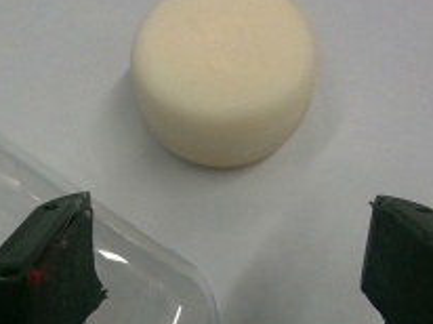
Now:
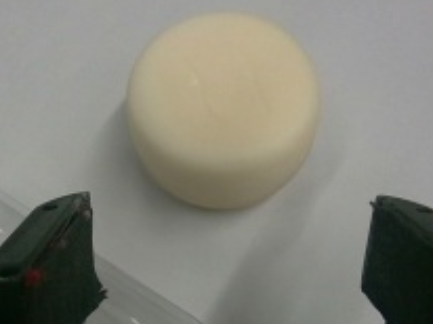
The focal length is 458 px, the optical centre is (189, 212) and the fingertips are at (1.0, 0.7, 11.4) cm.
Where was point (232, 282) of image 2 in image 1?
[230, 238]
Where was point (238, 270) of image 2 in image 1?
[237, 228]
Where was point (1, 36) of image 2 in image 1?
[15, 6]
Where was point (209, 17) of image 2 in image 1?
out of view
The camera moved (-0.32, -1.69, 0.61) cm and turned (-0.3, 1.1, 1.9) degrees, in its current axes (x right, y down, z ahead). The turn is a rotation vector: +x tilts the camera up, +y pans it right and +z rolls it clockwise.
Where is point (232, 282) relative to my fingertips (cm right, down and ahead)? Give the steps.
Match in image 1: (230, 238)
Lens distortion: small
Without the rotation = (230, 238) rotated by (0.3, -1.1, -1.9) degrees = (222, 234)
Disparity in y = 234 − 282 = -48 px
Pixels from centre = 234 − 212 = 22 px
Depth = (focal length × move down − pixels from centre × move ahead) ÷ disparity = (458 × (-1.69) − 22 × 0.61) ÷ (-48) = (-774.02 − 13.42) ÷ (-48) = -787.44 ÷ (-48) = 16.4 cm
Right of the camera = (x − centre x) × depth ÷ focal length = (232 − 189) × 16.4 ÷ 458 = 1.5 cm
Down from the camera = (y − centre y) × depth ÷ focal length = (282 − 212) × 16.4 ÷ 458 = 2.5 cm
From the fingertips = (right, down, depth) − fingertips = (1.5, 2.5, 16.4) − (1.0, 0.7, 11.4) = (0.5, 1.8, 5.0) cm
Between the fingers? no
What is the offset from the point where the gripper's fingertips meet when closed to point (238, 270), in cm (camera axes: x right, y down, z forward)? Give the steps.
Match in image 1: (237, 228)
Lens distortion: small
Without the rotation = (237, 228) rotated by (0.3, -1.1, -1.9) degrees = (229, 224)
Disparity in y = 224 − 270 = -46 px
Pixels from centre = 224 − 212 = 12 px
Depth = (focal length × move down − pixels from centre × move ahead) ÷ disparity = (458 × (-1.69) − 12 × 0.61) ÷ (-46) = (-774.02 − 7.32) ÷ (-46) = -781.34 ÷ (-46) = 17.0 cm
Right of the camera = (x − centre x) × depth ÷ focal length = (238 − 189) × 17.0 ÷ 458 = 1.8 cm
Down from the camera = (y − centre y) × depth ÷ focal length = (270 − 212) × 17.0 ÷ 458 = 2.2 cm
From the fingertips = (right, down, depth) − fingertips = (1.8, 2.2, 17.0) − (1.0, 0.7, 11.4) = (0.8, 1.5, 5.6) cm
Between the fingers? no
